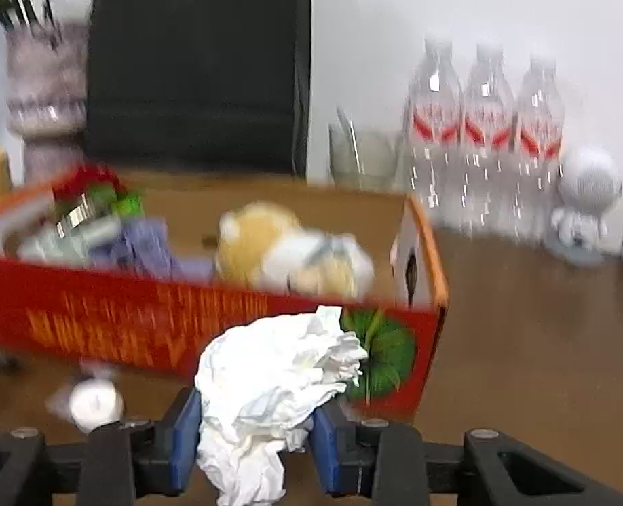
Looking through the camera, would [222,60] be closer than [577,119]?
Yes

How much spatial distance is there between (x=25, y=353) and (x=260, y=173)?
32.3 cm

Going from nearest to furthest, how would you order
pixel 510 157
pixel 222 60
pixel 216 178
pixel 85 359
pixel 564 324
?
pixel 85 359
pixel 564 324
pixel 216 178
pixel 222 60
pixel 510 157

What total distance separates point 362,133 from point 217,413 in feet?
1.769

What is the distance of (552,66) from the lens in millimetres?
521

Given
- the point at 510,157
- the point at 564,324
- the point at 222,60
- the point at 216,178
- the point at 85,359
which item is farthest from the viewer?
the point at 510,157

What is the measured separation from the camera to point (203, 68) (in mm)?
516

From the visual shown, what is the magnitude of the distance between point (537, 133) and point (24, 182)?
0.662 m

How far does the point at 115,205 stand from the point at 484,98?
42.3 centimetres

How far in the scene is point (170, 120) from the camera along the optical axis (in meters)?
0.540

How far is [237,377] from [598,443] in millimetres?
244

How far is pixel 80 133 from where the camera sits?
1.973 feet

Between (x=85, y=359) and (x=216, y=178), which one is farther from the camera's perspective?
(x=216, y=178)

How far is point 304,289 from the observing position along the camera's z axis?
1.087 ft

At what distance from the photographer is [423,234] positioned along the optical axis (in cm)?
35.2

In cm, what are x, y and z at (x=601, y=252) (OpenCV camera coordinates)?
(38.2, -0.5, 58.5)

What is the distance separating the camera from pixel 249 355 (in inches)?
5.44

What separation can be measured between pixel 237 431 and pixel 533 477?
75 millimetres

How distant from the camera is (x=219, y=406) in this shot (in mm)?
126

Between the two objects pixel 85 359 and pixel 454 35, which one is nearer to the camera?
pixel 85 359

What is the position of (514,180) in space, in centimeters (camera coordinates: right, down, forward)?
(24.3, -8.8, 56.7)

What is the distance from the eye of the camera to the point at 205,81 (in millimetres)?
520

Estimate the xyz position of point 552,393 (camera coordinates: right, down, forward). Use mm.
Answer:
(164, 91, 303)
